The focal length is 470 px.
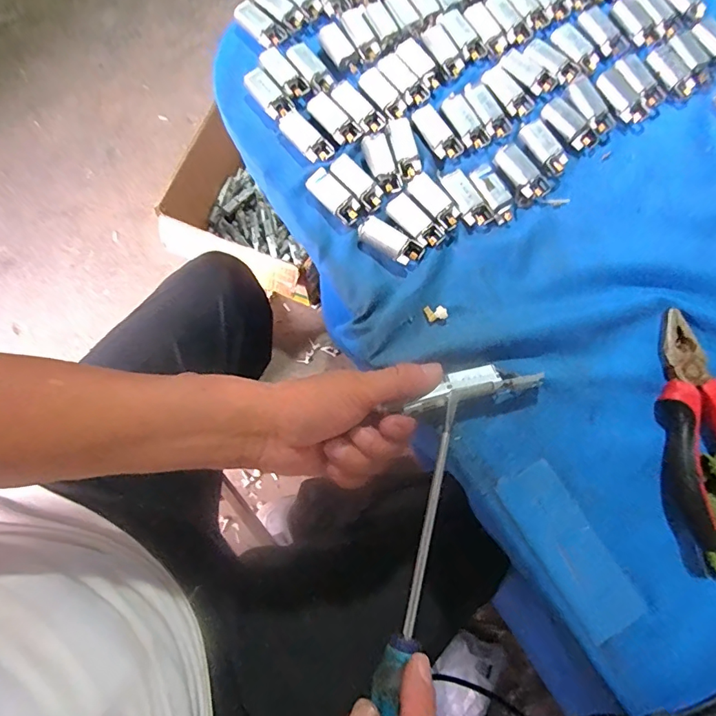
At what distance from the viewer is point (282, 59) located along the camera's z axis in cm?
37.3

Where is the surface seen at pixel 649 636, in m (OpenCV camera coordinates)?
(0.184, 0.176, 0.295)

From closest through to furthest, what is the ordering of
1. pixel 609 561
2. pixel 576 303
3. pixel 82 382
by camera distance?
pixel 82 382, pixel 609 561, pixel 576 303

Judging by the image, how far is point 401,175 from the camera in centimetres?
35.6

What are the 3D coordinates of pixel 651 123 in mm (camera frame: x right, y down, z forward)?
(235, -188, 374)

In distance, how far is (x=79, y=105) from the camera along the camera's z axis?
113.7 cm

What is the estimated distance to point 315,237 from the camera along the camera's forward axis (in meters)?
0.35

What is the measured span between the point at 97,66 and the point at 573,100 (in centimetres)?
124.7

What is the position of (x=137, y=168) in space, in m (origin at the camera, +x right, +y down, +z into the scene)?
(-0.517, -0.444, 1.098)

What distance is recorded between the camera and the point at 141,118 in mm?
1117

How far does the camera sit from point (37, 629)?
30.2 centimetres

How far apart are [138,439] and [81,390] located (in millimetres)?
43

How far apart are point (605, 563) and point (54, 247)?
46.33 inches

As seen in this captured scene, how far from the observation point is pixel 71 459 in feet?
0.92

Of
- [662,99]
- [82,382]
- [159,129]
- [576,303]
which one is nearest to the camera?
[82,382]

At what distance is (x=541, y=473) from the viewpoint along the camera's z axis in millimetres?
319

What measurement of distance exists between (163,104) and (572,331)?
1.18m

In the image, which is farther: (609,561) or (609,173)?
(609,173)

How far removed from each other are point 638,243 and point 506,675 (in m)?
0.79

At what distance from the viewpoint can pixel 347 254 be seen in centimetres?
35.1

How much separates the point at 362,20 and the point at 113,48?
110.2 centimetres

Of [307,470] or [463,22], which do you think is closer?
[307,470]

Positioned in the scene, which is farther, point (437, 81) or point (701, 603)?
point (437, 81)
